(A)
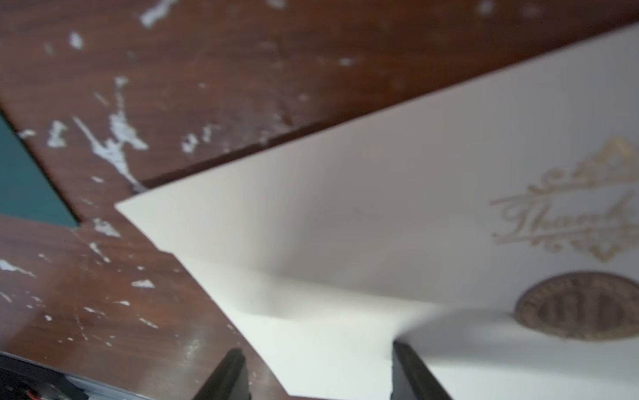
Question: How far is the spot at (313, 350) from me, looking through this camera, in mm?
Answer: 118

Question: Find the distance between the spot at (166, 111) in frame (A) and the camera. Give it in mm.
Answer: 68

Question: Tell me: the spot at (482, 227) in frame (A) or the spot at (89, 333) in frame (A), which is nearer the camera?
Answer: spot at (482, 227) in frame (A)

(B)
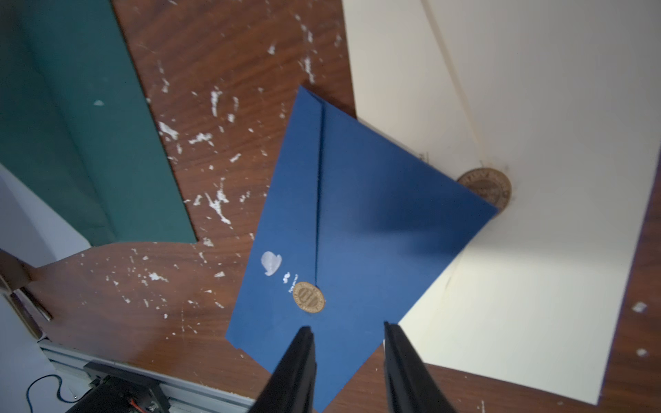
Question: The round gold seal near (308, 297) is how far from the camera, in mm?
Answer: 165

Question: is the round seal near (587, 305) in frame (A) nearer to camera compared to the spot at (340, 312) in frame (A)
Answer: Yes.

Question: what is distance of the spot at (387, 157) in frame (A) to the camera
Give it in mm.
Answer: 64

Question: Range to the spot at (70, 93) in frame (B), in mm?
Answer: 199

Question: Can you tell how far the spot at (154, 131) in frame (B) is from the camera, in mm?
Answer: 181

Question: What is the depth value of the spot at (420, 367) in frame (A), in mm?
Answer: 82

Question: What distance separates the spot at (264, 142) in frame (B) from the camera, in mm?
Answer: 150

